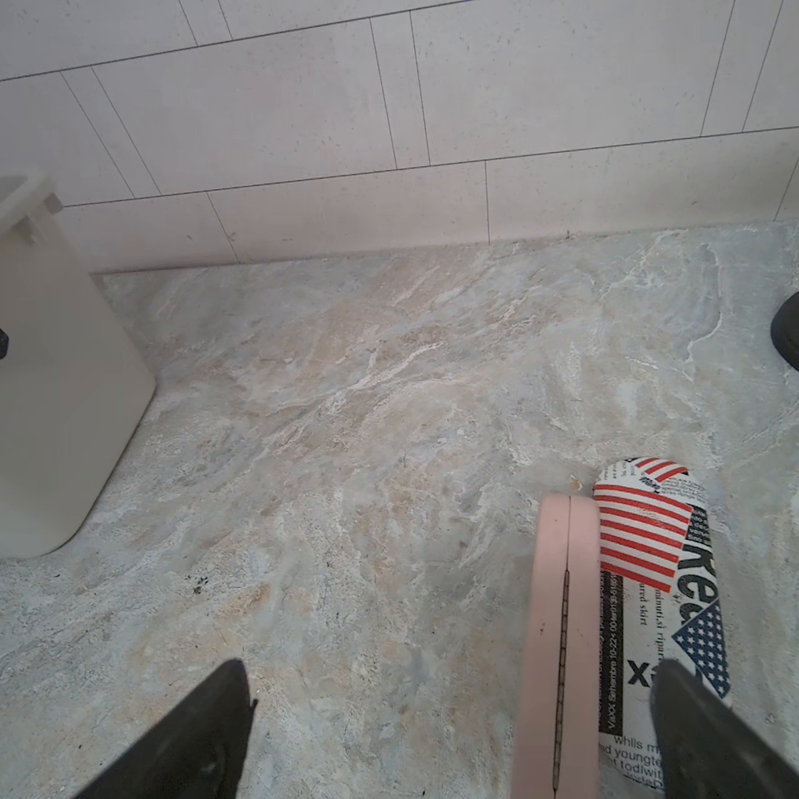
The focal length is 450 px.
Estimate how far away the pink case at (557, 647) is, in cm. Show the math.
Actual span ~ 3.0 cm
Opposite edges: (525, 647), (599, 647)
Span in the image = 599 - 525 = 74 px
Depth = focal length * actual span / span in the image = 450 * 3.0 / 74 = 18.2 cm
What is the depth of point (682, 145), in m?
0.448
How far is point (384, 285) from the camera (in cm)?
49.3
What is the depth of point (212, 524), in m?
0.336
